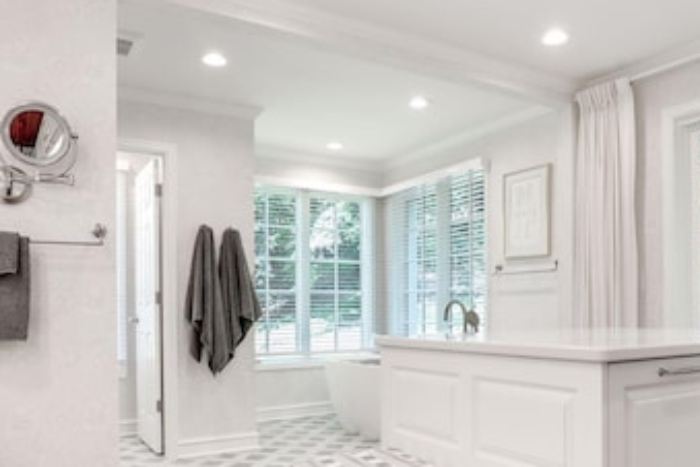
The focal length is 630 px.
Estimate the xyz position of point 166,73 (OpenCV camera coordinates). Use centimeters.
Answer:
(-112, -96, 411)

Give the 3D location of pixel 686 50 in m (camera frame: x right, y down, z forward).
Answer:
(1.93, -1.03, 3.61)

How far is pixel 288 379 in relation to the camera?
570 centimetres

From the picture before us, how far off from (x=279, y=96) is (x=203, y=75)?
0.57 m

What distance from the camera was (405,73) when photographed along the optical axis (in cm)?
394

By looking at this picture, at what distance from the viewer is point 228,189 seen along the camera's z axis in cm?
461

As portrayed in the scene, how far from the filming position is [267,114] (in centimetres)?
493

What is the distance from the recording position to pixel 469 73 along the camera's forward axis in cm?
381

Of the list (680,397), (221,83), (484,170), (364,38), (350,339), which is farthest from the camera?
(350,339)

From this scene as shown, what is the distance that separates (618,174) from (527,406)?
2.83 m

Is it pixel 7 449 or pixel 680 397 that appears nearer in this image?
pixel 680 397

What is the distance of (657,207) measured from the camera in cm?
371

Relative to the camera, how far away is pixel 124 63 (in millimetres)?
3922

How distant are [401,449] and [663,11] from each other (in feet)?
8.86

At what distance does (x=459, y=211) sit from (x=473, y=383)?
4184 millimetres

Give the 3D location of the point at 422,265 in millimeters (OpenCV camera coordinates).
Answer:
(716, 329, 6075)

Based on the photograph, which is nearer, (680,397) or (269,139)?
(680,397)

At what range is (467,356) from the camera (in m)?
1.63

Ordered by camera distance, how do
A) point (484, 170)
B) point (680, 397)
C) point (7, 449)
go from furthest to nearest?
1. point (484, 170)
2. point (7, 449)
3. point (680, 397)

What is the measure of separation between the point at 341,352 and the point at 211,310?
2.19m

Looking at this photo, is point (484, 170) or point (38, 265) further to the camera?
point (484, 170)

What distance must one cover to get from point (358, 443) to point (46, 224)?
2.88m

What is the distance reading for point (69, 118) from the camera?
2.60 m
